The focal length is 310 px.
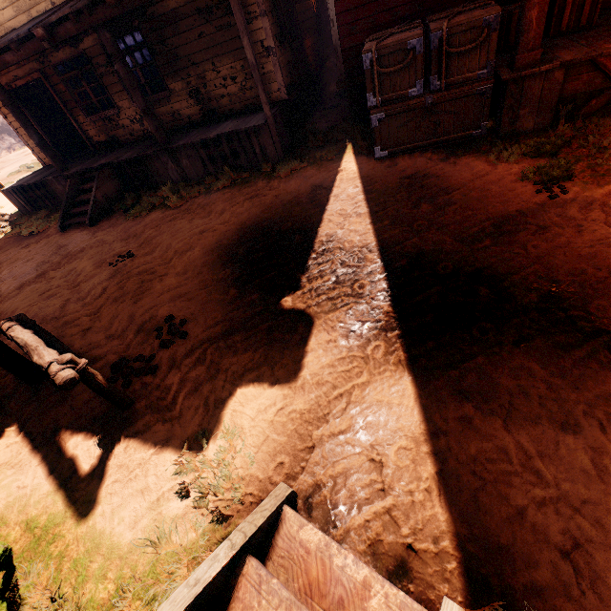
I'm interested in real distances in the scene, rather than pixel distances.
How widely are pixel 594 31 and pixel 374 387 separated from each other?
731 cm

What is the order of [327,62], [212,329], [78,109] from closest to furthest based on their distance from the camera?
[212,329]
[78,109]
[327,62]

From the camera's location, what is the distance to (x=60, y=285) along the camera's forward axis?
20.0ft

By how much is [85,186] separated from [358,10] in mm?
8299

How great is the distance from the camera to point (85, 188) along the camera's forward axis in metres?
8.73

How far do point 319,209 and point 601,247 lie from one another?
3.79 meters

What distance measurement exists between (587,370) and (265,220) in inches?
194

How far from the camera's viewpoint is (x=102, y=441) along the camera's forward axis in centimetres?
311

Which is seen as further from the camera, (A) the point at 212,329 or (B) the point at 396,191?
(B) the point at 396,191

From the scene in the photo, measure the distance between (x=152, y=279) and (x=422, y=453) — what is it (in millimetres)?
4859

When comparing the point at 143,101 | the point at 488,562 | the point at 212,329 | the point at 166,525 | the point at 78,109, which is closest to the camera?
the point at 488,562

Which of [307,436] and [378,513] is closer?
[378,513]

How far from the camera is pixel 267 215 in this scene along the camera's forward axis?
5820 mm

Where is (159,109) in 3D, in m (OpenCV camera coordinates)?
(-4.36, -5.87, 9.14)

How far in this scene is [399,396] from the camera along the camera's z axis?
2.64 m

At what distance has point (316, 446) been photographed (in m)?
2.54

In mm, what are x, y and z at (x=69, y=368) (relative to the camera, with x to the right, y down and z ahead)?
(-2110, 558, 2729)

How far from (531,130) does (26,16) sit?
12.6 meters

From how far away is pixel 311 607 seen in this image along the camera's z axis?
1745 millimetres

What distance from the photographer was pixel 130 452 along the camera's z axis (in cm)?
294

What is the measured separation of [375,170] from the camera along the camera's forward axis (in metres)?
5.98

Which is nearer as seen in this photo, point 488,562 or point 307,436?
point 488,562

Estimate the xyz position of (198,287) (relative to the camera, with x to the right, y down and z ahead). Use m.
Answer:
(-1.65, -0.27, 4.70)
